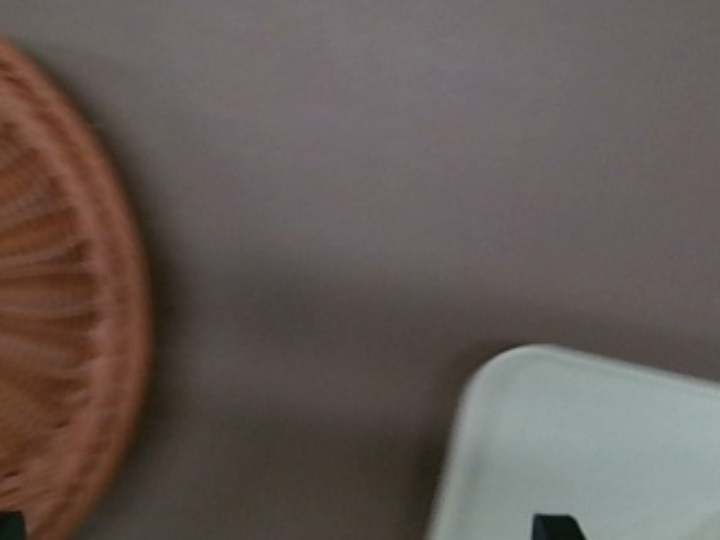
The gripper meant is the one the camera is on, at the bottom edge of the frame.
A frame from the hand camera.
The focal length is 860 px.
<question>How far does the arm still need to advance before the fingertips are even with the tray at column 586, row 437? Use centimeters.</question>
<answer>24.3cm.</answer>
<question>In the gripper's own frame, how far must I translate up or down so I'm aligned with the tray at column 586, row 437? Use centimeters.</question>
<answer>Down by 8.1cm.</answer>
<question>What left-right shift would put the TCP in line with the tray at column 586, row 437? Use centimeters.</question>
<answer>Right by 12.9cm.</answer>
